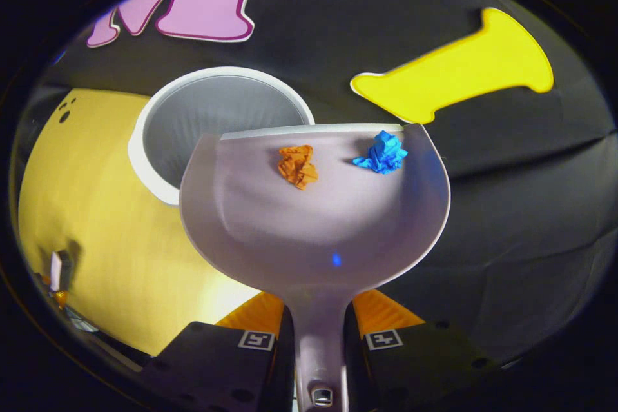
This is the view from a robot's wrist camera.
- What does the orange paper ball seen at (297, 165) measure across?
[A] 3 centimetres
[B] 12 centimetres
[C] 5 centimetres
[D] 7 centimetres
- A
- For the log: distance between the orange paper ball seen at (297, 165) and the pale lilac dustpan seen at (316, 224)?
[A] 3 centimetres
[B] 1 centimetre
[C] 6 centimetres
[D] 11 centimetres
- C
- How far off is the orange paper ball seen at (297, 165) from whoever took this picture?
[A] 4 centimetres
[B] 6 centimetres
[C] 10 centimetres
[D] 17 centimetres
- D
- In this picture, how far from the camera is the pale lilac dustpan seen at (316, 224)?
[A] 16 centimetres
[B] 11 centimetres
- A
